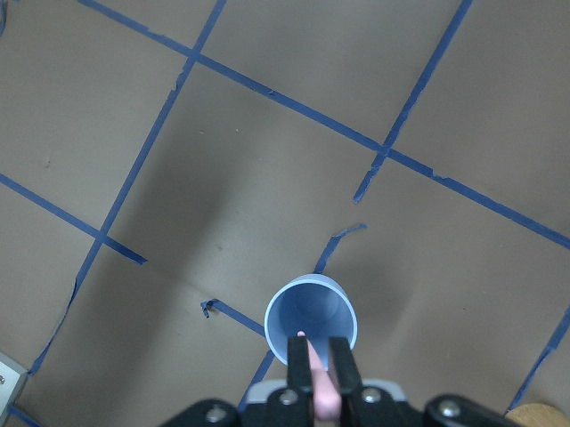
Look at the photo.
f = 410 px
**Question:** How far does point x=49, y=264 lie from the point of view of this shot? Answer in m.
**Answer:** 0.498 m.

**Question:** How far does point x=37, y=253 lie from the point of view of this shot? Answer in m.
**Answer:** 0.500 m.

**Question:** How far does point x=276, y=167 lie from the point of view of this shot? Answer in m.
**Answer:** 0.460 m.

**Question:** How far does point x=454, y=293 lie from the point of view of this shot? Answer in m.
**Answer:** 0.433 m.

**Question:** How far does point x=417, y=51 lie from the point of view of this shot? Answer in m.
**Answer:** 0.439 m.

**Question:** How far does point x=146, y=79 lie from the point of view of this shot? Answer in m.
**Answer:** 0.481 m.

